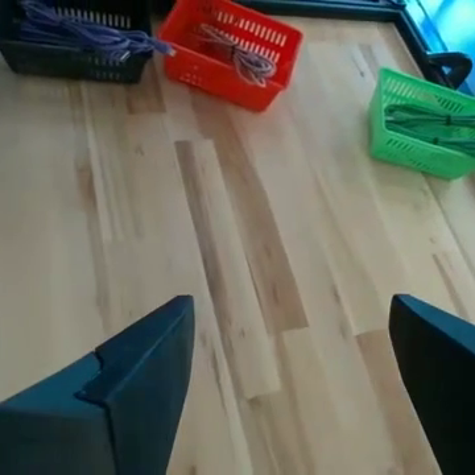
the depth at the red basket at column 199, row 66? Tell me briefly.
About 47.9 centimetres from the camera.
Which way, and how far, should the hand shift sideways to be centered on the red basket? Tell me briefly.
7.8 centimetres to the left, approximately.
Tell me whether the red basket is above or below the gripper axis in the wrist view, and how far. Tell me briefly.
A correction of 6.7 centimetres up.
